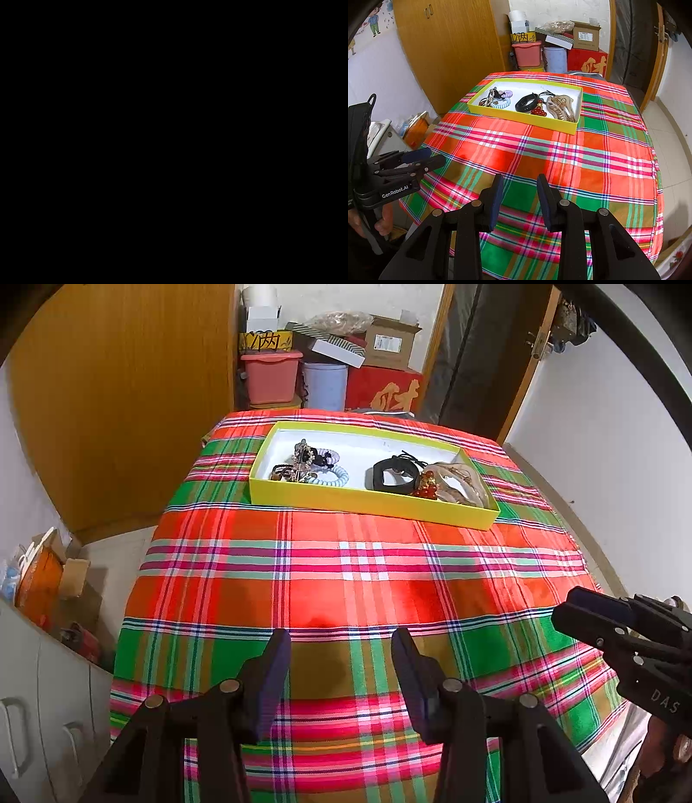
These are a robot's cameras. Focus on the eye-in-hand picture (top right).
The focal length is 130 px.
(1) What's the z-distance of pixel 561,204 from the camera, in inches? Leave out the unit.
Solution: 3.0
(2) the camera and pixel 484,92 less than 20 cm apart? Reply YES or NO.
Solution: NO
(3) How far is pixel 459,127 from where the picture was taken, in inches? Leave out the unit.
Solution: 12.5
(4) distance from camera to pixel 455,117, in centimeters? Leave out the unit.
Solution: 34.6
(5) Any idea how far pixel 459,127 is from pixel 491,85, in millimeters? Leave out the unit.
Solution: 178
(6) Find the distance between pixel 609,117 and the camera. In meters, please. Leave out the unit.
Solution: 0.268
